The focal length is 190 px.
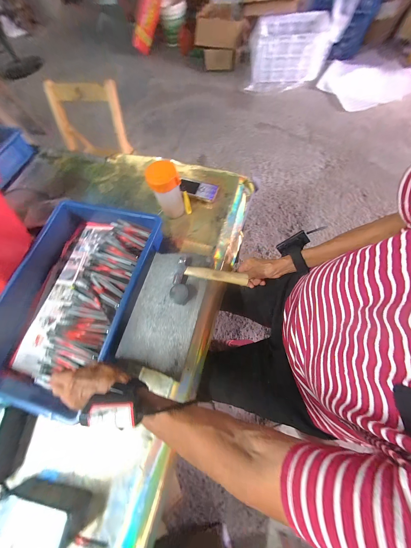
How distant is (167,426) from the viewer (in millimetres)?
239

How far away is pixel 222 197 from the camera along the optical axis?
541 mm

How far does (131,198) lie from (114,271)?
270mm

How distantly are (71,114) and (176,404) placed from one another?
52.15 inches

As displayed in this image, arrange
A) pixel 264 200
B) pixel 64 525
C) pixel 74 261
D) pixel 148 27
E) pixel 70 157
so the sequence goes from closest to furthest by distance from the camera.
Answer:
pixel 64 525
pixel 74 261
pixel 70 157
pixel 264 200
pixel 148 27

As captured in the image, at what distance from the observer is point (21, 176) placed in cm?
63.1

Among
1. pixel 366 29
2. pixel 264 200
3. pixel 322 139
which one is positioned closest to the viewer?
pixel 264 200

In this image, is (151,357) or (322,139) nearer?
(151,357)

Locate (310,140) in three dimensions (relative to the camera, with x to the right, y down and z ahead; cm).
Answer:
(72.7, -92.0, 131.3)

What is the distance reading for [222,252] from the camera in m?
0.489

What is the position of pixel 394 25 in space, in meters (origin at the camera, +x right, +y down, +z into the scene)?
(1.465, -1.930, 1.473)

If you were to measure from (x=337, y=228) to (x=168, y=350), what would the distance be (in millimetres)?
1128

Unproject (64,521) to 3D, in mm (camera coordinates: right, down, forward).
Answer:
(-210, 366, 281)

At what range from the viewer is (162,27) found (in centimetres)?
174.7

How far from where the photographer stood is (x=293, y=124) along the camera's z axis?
136.8 cm

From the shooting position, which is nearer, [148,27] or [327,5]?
[327,5]

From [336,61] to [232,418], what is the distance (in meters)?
2.510

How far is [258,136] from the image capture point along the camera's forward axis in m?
1.381

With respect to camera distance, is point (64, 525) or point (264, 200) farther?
point (264, 200)

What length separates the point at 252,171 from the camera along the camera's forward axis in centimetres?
129.5

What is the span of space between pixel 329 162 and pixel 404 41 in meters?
1.484

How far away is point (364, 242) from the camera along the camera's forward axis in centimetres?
33.9

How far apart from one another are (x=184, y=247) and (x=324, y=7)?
88.58 inches
